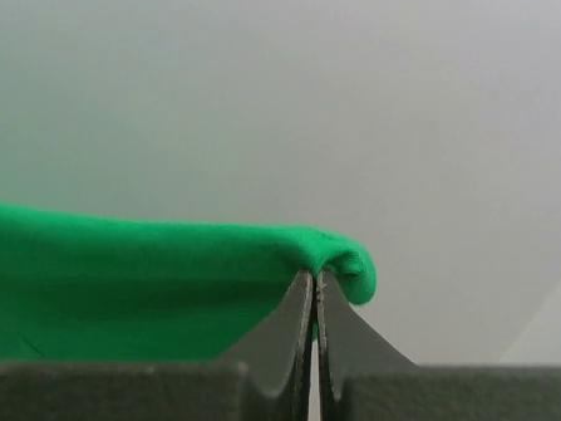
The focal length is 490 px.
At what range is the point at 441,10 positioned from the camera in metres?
0.460

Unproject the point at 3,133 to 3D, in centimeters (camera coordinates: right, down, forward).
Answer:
(-29.4, -8.1, 54.5)

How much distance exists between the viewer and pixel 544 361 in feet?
1.665

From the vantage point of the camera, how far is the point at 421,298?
21.64 inches

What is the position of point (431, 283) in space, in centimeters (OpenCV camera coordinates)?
(17.0, 8.2, 54.3)

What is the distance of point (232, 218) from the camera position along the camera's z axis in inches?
21.21

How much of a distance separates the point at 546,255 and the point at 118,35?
504mm

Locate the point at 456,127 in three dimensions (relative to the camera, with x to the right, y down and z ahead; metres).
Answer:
(0.179, -0.084, 0.490)

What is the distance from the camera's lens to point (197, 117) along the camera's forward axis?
0.512 m

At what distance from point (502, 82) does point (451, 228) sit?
0.158m

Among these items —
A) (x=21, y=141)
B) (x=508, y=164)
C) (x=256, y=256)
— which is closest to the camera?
(x=256, y=256)

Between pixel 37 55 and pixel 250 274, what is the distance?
1.527 ft

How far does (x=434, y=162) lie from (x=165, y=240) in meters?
0.403

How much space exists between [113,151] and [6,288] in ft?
1.272

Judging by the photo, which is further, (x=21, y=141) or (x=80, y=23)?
(x=21, y=141)

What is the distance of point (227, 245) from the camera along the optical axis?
15.2 cm

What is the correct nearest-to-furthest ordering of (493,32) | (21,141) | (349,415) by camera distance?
(349,415) < (493,32) < (21,141)

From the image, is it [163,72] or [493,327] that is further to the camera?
[493,327]

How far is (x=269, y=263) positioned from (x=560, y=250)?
1.583 ft

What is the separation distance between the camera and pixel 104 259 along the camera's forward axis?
157mm

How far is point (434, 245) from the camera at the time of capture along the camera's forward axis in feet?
1.734

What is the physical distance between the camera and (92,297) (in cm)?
16.6

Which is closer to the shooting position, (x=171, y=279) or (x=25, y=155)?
(x=171, y=279)
